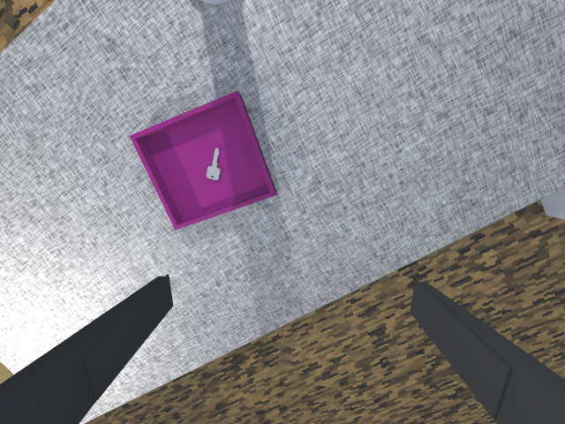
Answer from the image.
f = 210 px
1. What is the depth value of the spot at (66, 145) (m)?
0.361 metres.
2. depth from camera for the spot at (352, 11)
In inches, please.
11.9 inches.
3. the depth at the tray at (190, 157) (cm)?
35.5 centimetres.
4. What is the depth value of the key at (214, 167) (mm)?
353 millimetres.
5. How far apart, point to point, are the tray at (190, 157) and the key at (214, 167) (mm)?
44 millimetres.
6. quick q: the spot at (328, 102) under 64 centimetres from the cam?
Yes.
